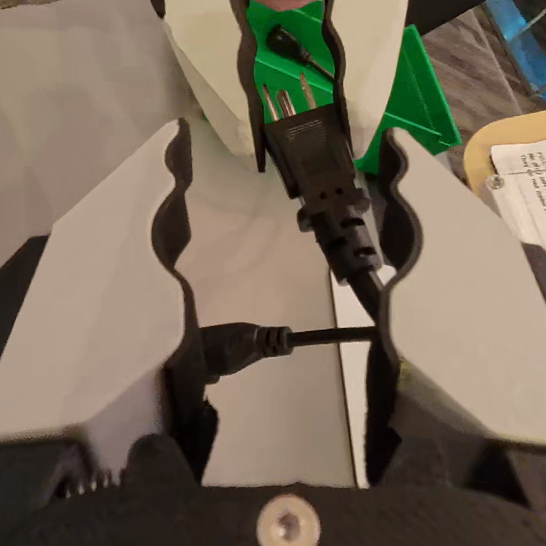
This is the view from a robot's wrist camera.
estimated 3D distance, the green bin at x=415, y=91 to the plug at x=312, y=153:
21.3 inches.
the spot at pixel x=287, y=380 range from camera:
17.0 inches.
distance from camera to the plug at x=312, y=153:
5.9 inches.
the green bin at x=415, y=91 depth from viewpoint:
24.4 inches.
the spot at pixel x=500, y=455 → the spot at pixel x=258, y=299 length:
15.1 inches.
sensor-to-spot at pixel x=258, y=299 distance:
17.6 inches.
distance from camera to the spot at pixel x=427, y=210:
3.9 inches.
